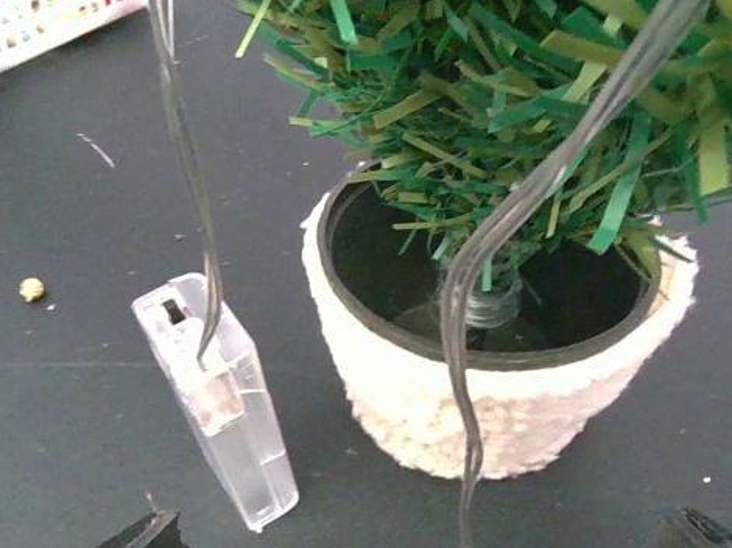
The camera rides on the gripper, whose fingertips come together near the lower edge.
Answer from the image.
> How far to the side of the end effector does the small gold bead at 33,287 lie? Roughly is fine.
6 in to the left
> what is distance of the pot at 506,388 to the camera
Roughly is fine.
6 in
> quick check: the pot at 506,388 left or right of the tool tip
right
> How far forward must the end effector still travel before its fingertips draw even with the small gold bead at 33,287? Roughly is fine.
6 in
